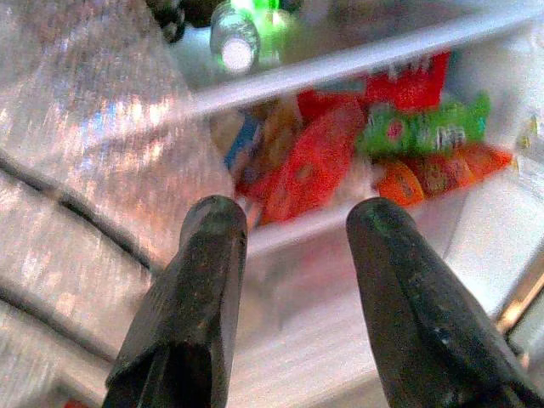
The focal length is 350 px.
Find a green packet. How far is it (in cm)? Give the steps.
Pixel: (420, 132)
Edges: (356, 138), (486, 121)
Span in pixels = √((486 - 356)² + (138 - 121)²) = 131 px
Actual span ≈ 18.4 cm
Depth = focal length × actual span / span in pixels = 350 × 18.4 / 131 = 49.2 cm
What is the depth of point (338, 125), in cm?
48.7
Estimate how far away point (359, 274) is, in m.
0.10
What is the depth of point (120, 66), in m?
0.23
